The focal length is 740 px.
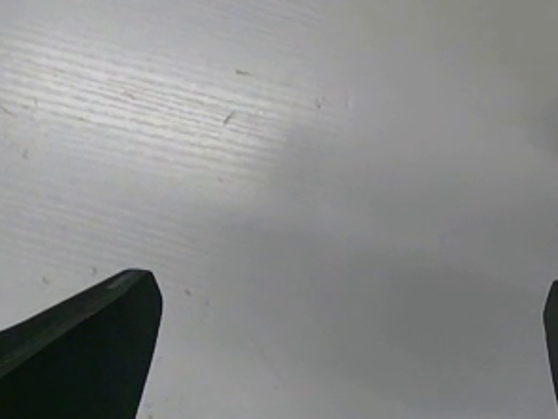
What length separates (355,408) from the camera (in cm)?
42.4

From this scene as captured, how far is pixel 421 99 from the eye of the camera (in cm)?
41.1

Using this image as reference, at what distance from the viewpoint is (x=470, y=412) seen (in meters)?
0.423

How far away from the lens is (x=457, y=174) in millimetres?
414

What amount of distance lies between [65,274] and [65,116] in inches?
3.37

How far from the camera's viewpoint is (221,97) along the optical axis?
0.413 m

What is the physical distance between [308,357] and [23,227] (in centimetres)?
17.0

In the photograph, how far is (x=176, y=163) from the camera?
0.416 meters

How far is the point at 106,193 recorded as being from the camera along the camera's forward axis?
41.7 centimetres

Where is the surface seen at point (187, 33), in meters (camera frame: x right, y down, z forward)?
(-0.048, -0.095, 0.411)

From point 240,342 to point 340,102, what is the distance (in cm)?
14.5

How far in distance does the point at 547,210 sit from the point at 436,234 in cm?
6.7

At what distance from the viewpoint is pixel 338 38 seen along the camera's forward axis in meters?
0.410

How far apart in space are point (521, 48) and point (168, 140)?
20.4 centimetres

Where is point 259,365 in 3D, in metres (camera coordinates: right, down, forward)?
(-0.010, 0.088, 0.423)

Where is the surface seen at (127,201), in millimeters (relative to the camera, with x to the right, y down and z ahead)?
(-81, -5, 417)

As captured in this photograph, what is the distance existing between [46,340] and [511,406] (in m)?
0.373

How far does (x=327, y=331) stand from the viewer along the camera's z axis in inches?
16.57
